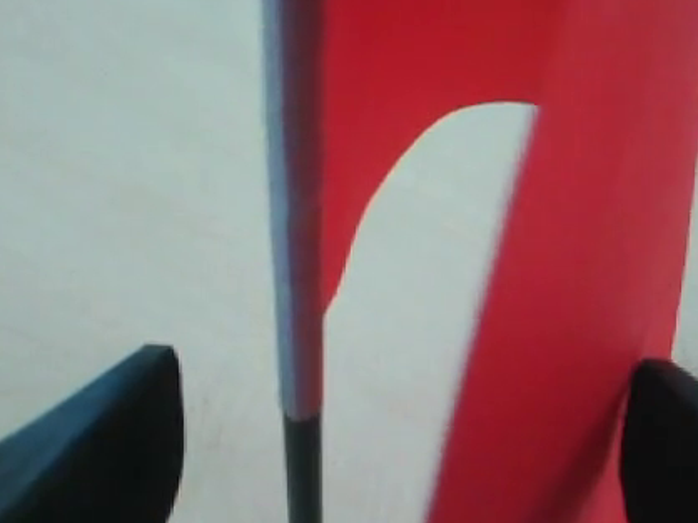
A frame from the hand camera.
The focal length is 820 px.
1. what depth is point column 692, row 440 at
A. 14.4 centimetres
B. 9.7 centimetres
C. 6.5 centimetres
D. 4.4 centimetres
B
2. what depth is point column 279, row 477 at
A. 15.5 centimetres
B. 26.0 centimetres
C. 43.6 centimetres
B
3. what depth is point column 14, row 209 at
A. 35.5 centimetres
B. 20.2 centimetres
A
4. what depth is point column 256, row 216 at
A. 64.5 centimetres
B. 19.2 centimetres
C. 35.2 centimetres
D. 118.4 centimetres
C
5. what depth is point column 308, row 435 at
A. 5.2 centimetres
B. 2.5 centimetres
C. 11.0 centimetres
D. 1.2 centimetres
C
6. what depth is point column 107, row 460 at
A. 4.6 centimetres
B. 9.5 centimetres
B
